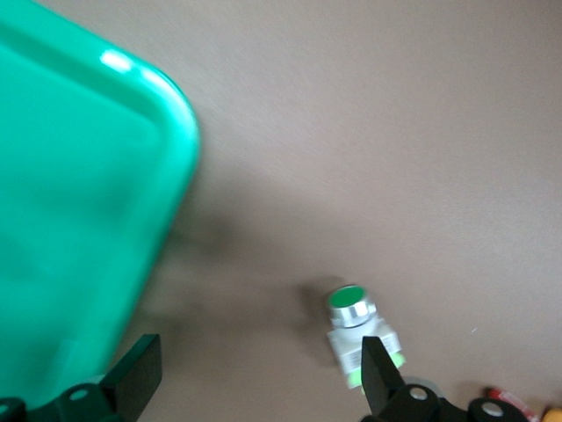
(1) Find the green tray and give the pixel. It may not be in the frame, in which case answer "not visible".
Solution: (79, 220)
(2) What's the camera's distance to pixel (98, 309)? Reply in plain English.
Solution: Along the camera's viewing axis, pixel (98, 309) is 0.183 m out.
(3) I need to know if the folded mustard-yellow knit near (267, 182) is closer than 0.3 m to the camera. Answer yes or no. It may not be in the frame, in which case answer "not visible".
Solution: not visible
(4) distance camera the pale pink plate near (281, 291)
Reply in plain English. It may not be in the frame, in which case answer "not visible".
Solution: not visible
(5) Please tell me the depth of pixel (328, 225) as seen from the camera. Reply in plain English.
Solution: Relative to the camera, pixel (328, 225) sits at a depth of 0.224 m.
